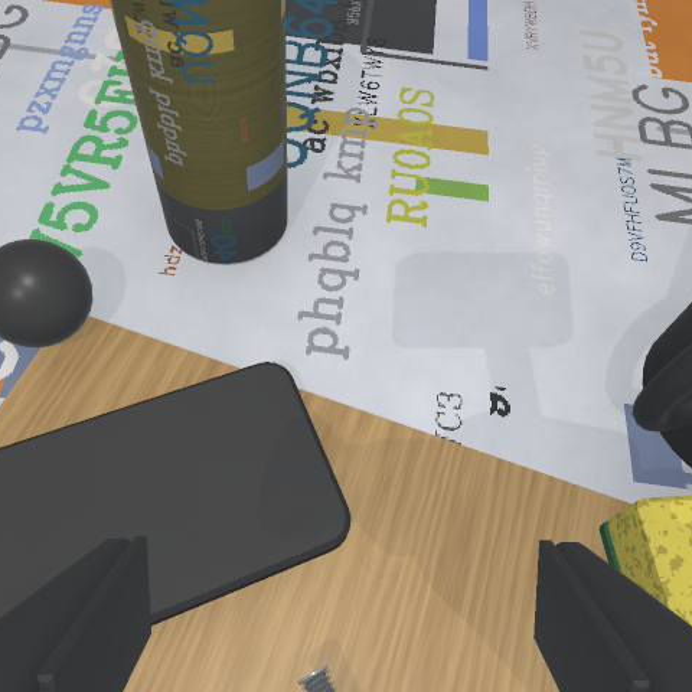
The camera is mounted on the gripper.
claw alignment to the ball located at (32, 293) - 10.6 centimeters to the left / 4.0 centimeters up
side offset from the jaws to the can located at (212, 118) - 4.2 centimeters to the left
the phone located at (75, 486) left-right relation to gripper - Left
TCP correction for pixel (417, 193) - 3.5 centimeters to the right / 7.9 centimeters up
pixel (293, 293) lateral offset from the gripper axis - 2.1 centimeters to the left
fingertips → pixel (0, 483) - 15.3 centimeters
